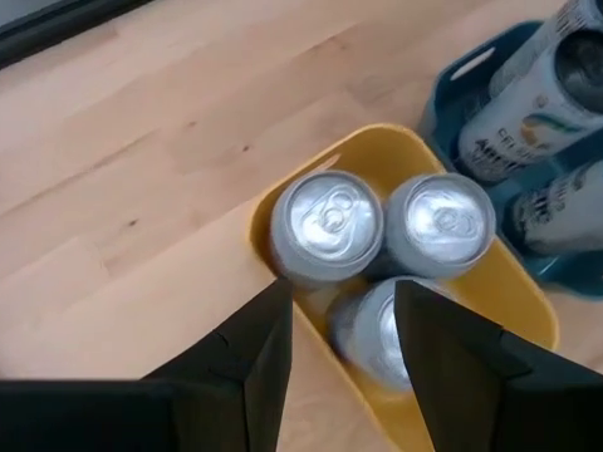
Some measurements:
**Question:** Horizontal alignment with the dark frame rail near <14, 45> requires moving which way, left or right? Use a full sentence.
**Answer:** To center on the dark frame rail near <14, 45>, the arm must translate left.

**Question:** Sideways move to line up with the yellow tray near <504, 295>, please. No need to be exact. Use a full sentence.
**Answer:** The lateral move that lines the hand up with the yellow tray near <504, 295> is 14 cm to the right.

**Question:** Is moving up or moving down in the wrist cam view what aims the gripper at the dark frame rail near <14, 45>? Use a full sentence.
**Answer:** To be aimed dead at the dark frame rail near <14, 45>, I should move in my camera view up.

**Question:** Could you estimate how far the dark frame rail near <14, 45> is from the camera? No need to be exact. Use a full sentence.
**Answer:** From the look of it, the dark frame rail near <14, 45> is 33 cm from the camera.

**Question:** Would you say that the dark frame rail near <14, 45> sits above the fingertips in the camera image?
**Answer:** Yes.

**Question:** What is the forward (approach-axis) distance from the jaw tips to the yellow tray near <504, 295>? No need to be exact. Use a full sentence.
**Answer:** In the pointing direction, the distance still to close between the jaws and the yellow tray near <504, 295> is 17 cm.

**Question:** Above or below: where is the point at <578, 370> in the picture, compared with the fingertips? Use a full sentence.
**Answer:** The point at <578, 370> appears below the fingertips in the picture.

